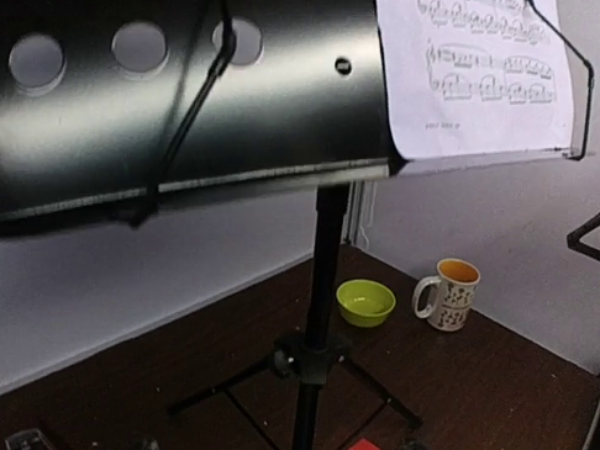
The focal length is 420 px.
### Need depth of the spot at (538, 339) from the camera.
79.1 centimeters

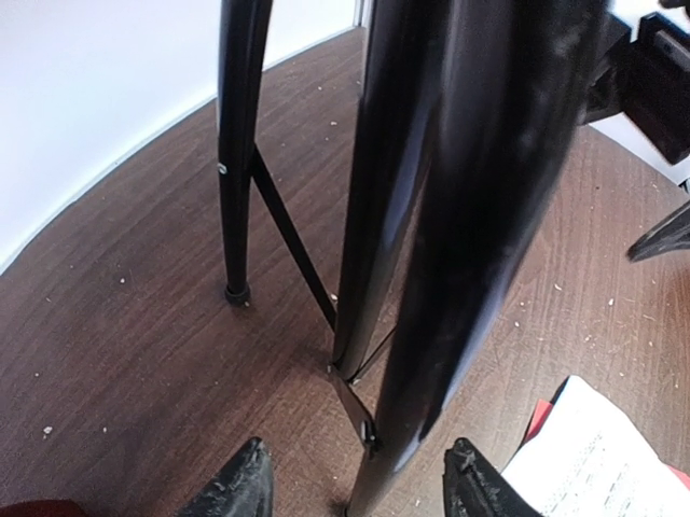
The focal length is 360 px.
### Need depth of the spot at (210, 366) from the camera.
23.5 centimeters

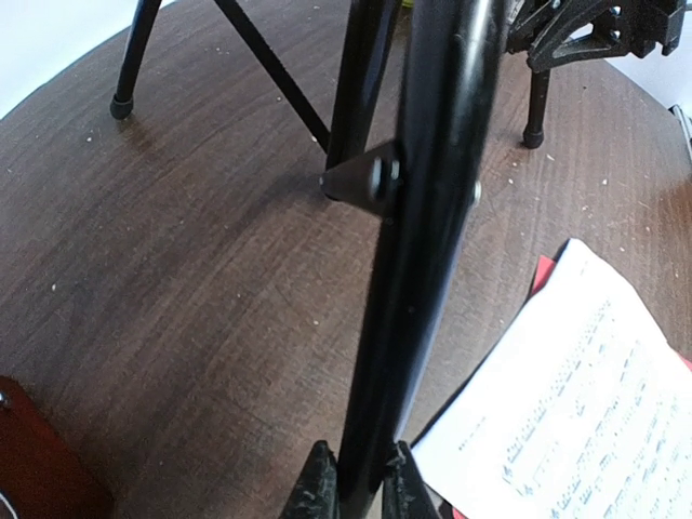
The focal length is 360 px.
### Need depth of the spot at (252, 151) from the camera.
23.2 centimeters

